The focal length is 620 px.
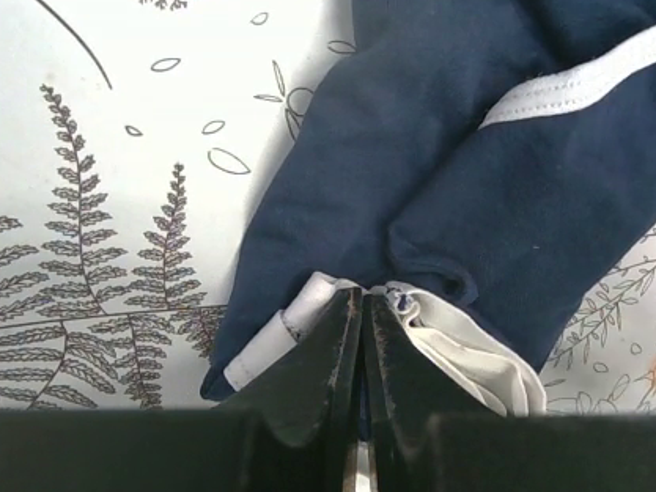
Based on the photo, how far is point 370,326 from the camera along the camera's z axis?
119 millimetres

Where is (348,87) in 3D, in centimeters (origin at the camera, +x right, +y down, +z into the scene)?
(0.4, -3.2, 12.4)

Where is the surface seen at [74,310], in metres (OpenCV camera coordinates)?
(-0.053, 0.013, 0.133)

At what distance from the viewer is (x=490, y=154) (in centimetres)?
13.3

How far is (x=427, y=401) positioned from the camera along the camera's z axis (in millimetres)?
82

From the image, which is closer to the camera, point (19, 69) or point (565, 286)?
point (19, 69)

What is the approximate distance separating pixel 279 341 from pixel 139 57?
6.5 centimetres

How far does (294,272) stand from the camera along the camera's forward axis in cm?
13.5

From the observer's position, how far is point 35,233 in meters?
0.125

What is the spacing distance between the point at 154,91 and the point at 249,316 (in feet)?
0.168

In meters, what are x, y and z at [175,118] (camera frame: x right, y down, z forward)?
(-0.031, -0.026, 0.128)

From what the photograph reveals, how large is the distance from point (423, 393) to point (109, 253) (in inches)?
3.02

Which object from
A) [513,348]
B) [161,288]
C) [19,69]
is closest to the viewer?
[19,69]

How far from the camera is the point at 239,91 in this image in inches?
5.12

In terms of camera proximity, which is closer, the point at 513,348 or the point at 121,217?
the point at 121,217

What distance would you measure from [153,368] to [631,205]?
121mm

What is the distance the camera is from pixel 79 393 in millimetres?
139

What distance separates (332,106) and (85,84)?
0.157 ft

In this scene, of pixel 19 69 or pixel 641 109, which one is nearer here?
pixel 19 69

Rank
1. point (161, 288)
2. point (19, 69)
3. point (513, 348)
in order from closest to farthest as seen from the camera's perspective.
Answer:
point (19, 69) < point (161, 288) < point (513, 348)

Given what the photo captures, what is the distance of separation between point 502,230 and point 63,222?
9.4 centimetres

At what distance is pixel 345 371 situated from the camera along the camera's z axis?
9.6 cm

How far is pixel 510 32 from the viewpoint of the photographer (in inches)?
5.19
